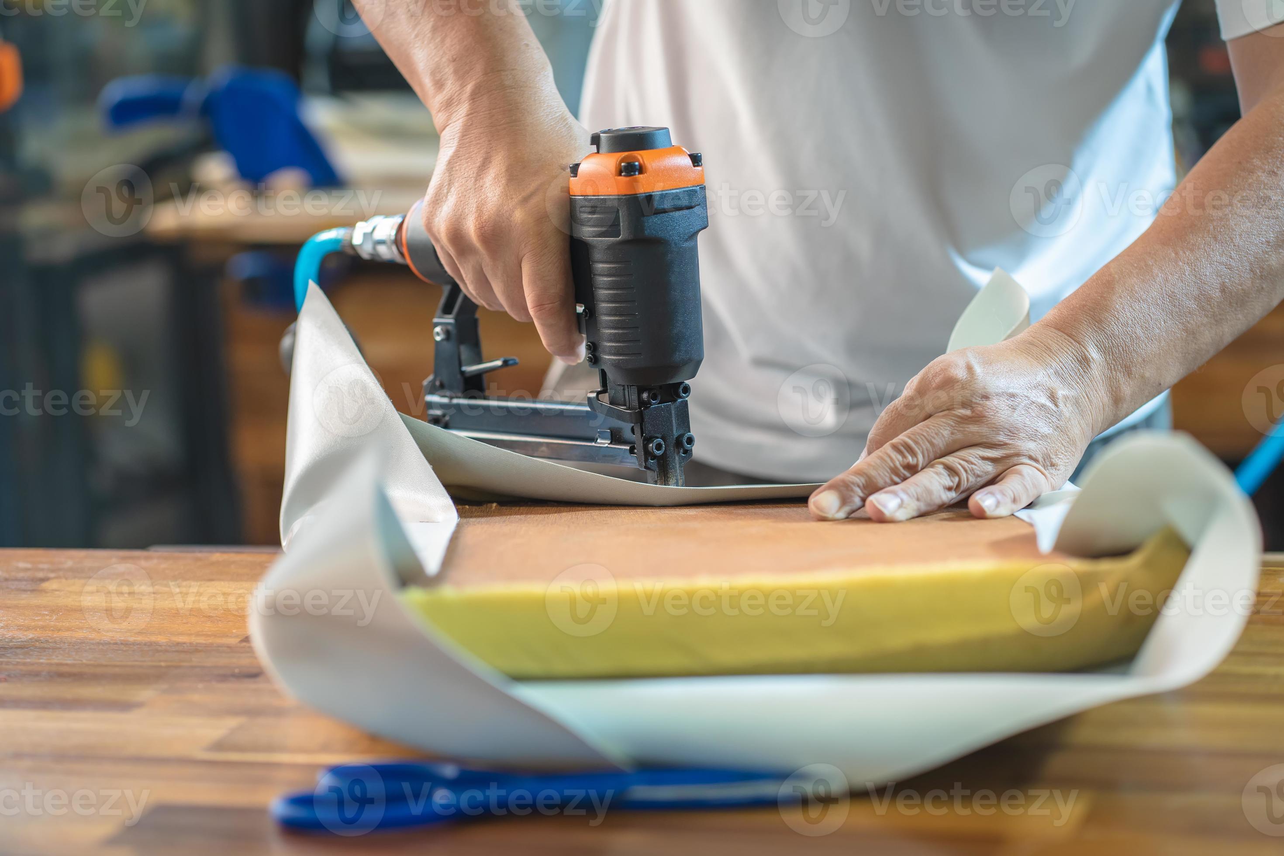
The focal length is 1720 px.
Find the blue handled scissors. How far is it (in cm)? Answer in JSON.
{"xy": [510, 793], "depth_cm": 69.5}
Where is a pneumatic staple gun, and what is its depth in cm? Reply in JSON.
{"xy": [611, 315], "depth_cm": 92.7}
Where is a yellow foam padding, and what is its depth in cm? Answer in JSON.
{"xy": [813, 620], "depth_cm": 72.4}
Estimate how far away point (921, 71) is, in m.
1.084
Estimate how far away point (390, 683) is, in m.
0.707
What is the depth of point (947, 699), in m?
0.688
